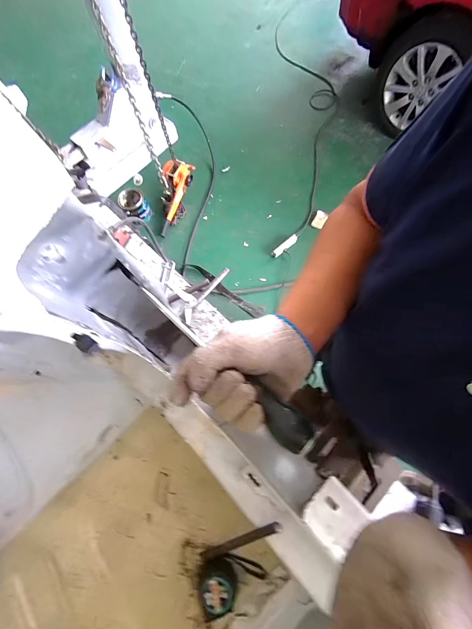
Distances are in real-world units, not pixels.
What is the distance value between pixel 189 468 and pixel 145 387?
0.614ft

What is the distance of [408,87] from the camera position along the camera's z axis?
62.46 inches

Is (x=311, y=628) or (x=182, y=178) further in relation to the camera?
(x=182, y=178)

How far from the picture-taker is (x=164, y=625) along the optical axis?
45.4 centimetres

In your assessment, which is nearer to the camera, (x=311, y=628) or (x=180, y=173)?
(x=311, y=628)

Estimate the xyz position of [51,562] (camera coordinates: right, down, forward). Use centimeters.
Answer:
(-32.4, 43.6, 47.4)

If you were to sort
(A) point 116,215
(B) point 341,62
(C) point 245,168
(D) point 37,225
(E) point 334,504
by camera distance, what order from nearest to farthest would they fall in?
(D) point 37,225, (E) point 334,504, (A) point 116,215, (C) point 245,168, (B) point 341,62

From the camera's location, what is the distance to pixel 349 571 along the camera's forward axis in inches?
8.58

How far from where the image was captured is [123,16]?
40.01 inches

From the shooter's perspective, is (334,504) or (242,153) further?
(242,153)

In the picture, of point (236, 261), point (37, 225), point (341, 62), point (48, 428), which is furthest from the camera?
point (341, 62)

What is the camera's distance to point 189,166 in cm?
174.9

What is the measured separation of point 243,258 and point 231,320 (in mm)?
380

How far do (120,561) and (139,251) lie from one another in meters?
0.945

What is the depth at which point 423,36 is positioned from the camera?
1.352m

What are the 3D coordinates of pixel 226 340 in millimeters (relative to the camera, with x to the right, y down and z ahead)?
(-9, 25, 264)

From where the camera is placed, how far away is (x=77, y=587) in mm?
465

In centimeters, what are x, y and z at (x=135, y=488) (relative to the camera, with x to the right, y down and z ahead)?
(-19.0, 33.1, 51.3)

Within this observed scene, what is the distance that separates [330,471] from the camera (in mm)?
590

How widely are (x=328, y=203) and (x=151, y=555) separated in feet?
6.022

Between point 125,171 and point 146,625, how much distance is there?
171.0 centimetres

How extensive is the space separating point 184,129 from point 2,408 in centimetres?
177.6

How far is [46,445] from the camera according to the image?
1.717 ft
